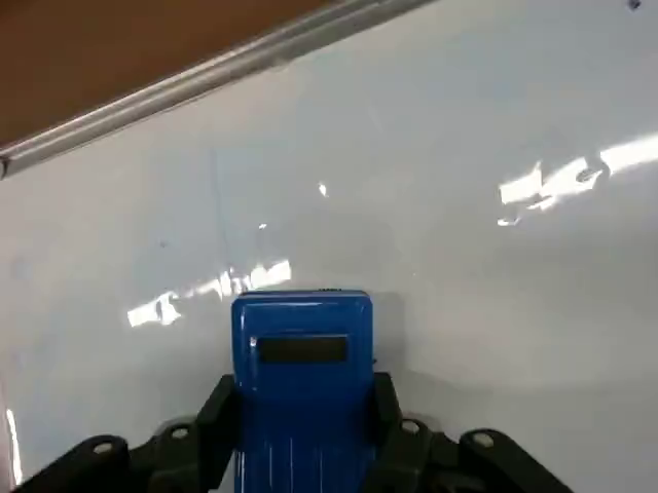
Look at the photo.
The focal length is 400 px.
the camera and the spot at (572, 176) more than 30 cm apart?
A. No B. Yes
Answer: A
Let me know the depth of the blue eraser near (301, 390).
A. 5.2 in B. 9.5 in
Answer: A
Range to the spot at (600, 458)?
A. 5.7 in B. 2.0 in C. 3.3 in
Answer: A
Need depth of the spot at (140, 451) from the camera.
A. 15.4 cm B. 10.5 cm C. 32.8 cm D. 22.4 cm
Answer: B
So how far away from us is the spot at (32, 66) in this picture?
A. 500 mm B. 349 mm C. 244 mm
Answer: C
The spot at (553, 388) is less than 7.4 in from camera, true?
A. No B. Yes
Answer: B
